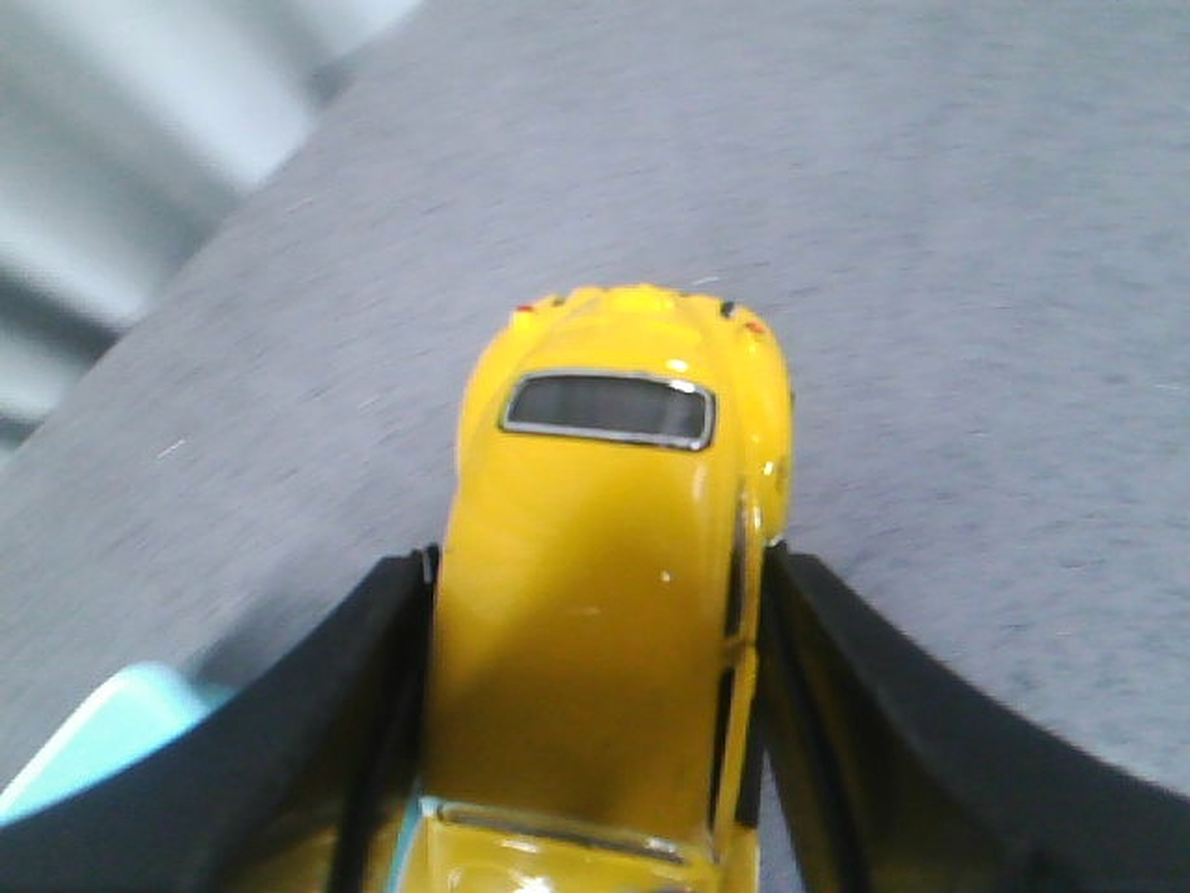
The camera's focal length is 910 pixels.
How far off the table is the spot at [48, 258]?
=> ~5.0 centimeters
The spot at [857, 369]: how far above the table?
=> ~0.0 centimeters
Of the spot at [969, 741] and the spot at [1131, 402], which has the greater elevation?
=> the spot at [969, 741]
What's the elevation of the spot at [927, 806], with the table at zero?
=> ~24.4 centimeters
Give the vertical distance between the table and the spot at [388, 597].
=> ~22.6 centimeters
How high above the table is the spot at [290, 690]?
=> ~24.5 centimeters
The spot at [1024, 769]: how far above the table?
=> ~24.5 centimeters
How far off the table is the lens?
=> ~32.6 centimeters
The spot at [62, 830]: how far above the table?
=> ~26.5 centimeters
